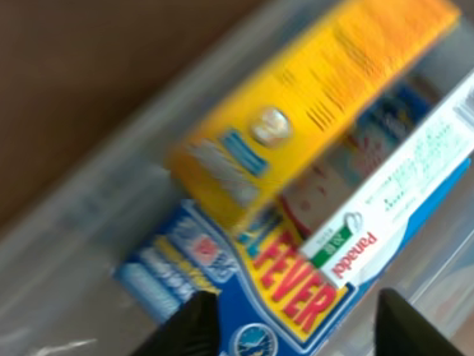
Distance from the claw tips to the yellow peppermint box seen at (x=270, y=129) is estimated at 9 cm.
